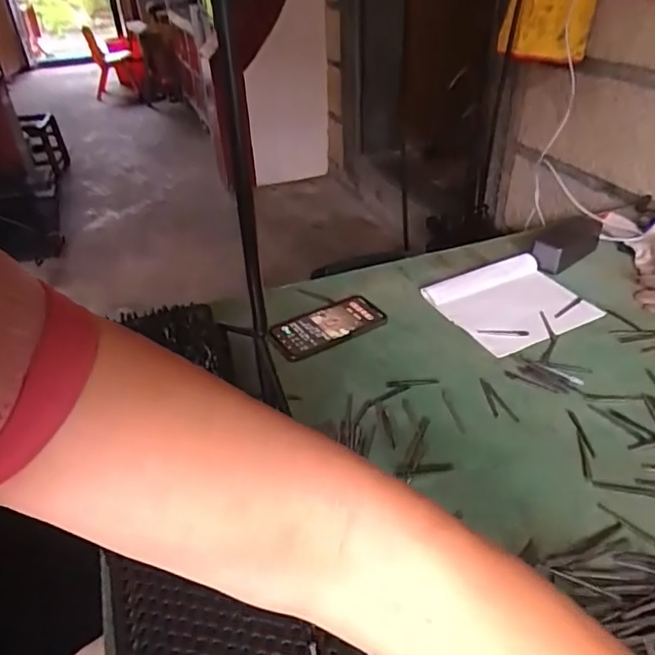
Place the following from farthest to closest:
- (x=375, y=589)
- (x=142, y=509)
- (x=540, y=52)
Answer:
(x=540, y=52) → (x=375, y=589) → (x=142, y=509)

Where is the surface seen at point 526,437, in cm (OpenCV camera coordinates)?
(22.0, 12.2, 60.3)

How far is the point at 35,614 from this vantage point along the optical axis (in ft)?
1.749

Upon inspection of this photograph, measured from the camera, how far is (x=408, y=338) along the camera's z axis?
738 millimetres

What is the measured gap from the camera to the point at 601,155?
3.820ft

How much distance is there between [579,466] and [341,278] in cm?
46.0

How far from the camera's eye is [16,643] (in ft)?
1.702

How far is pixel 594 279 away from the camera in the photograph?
2.808 ft

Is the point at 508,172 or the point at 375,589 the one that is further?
the point at 508,172

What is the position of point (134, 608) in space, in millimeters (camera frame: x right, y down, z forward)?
(-139, 202, 391)

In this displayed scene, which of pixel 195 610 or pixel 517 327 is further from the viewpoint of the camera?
pixel 517 327

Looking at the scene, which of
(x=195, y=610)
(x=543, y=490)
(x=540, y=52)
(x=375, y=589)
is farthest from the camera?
(x=540, y=52)

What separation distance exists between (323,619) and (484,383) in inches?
18.83

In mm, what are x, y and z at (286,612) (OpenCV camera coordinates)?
(-18, 128, 245)

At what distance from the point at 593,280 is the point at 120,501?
836 millimetres

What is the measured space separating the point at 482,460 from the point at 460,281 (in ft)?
1.108

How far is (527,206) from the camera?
1.393 m

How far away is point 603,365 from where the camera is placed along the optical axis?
693mm

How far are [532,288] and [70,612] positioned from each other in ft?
2.360

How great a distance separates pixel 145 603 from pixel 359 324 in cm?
46.5

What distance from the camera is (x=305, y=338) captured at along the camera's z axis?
75.5 cm

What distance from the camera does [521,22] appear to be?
1052mm

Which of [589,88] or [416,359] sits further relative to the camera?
[589,88]
